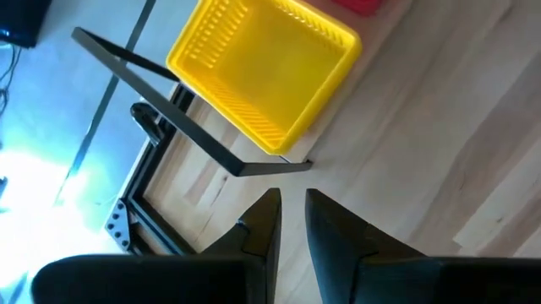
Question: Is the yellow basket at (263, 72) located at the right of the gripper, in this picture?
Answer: No

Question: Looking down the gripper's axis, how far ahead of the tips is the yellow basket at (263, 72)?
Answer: 21.9 centimeters

